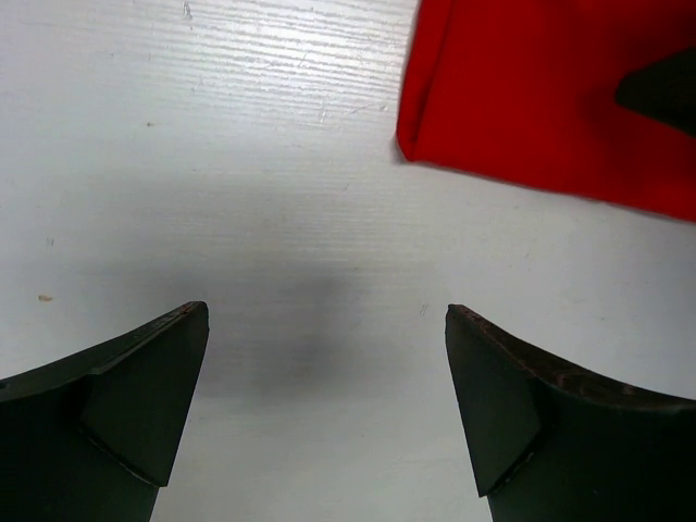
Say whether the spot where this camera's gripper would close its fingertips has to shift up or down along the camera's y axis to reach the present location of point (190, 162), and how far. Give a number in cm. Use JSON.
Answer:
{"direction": "up", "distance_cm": 6.6}

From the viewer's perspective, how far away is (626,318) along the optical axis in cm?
27.7

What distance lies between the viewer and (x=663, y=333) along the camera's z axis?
28.6 cm

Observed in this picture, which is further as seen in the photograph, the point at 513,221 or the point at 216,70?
the point at 513,221

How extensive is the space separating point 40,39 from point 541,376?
22.7 cm

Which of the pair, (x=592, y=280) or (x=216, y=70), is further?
(x=592, y=280)

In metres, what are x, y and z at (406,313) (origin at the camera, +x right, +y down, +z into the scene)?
(0.039, 0.028, 0.248)

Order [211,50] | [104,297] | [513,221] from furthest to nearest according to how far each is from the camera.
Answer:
1. [513,221]
2. [104,297]
3. [211,50]

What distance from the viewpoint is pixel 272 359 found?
0.24 m

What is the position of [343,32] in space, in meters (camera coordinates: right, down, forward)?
(0.002, -0.110, 0.200)

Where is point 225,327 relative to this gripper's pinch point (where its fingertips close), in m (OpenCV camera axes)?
(-0.057, 0.017, 0.083)

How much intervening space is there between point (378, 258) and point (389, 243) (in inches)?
0.40

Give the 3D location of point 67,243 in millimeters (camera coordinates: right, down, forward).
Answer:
(-132, -11, 206)

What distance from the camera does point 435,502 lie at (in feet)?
0.98

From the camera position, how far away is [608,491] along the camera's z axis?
0.06m

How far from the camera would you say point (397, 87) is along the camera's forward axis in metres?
0.21

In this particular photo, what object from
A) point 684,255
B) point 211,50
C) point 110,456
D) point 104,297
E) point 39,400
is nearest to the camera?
point 39,400

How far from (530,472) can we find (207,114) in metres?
0.19

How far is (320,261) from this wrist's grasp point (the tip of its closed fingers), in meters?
0.08

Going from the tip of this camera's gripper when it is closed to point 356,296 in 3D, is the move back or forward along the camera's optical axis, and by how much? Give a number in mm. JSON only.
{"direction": "forward", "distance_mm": 91}

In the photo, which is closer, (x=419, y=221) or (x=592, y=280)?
(x=419, y=221)

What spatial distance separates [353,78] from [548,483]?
0.19m

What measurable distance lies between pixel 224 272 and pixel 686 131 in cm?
21.4

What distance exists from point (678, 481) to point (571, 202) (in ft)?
0.74

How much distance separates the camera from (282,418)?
0.839ft

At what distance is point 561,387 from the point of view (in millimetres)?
75

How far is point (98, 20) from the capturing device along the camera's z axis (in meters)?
0.18
